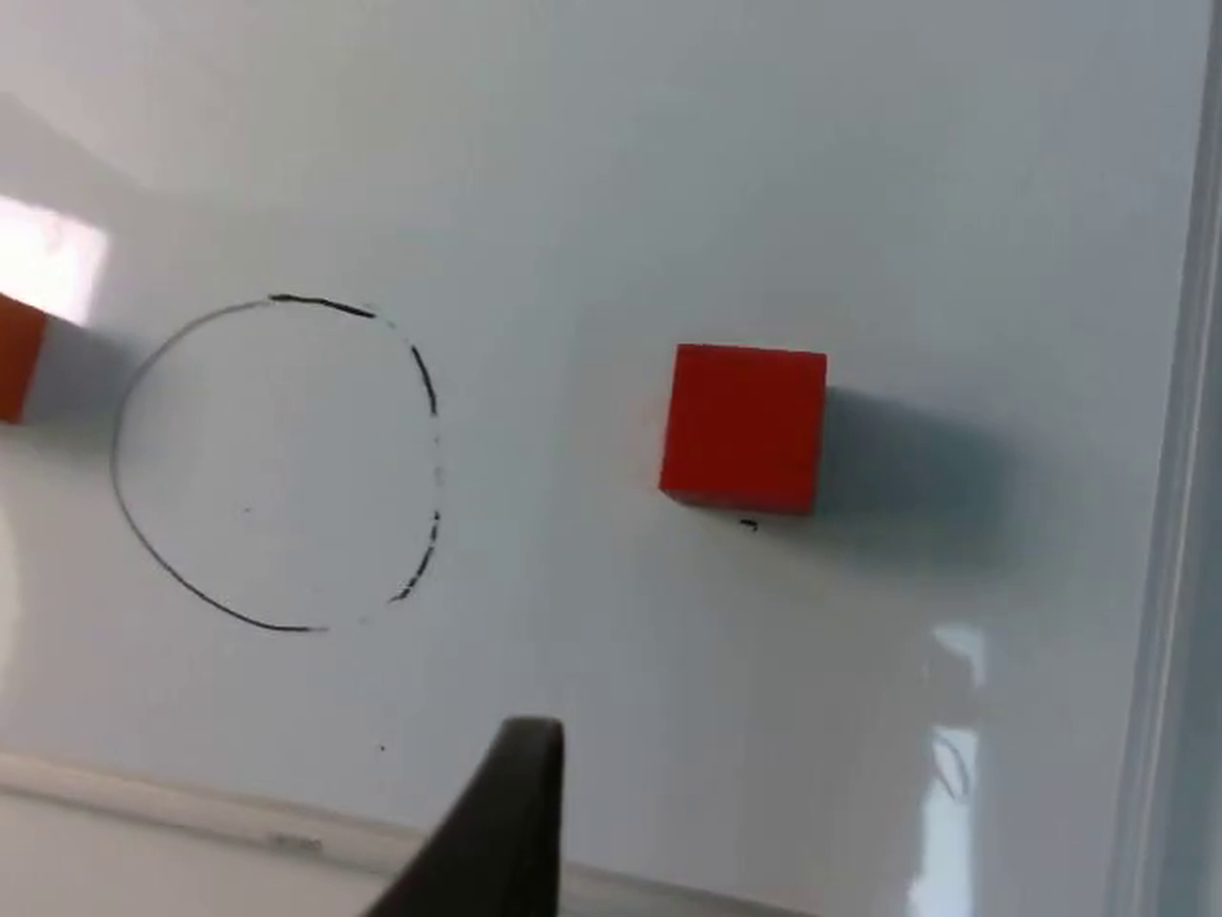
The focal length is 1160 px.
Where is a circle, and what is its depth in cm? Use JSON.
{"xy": [277, 440], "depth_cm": 46.0}
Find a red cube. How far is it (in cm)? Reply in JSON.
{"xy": [745, 428], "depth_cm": 36.8}
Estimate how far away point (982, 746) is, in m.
0.394
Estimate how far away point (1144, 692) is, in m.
0.386
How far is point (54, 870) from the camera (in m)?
0.465
